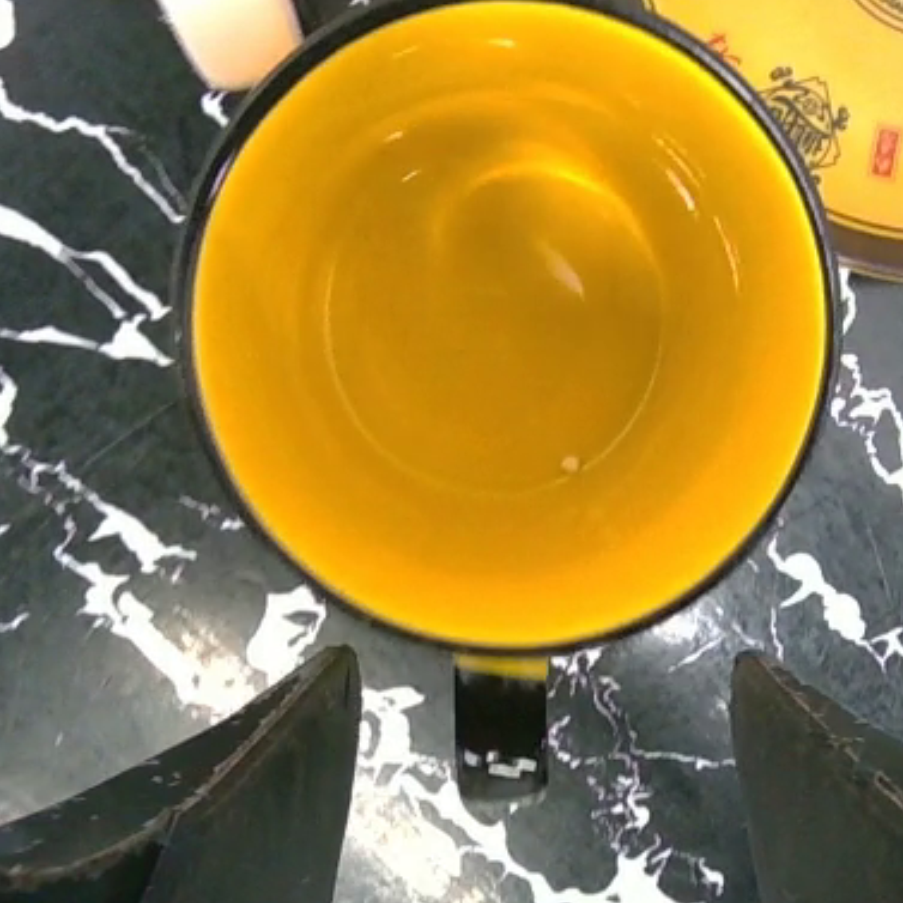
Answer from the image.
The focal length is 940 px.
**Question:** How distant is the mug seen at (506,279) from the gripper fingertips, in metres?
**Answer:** roughly 0.080 metres

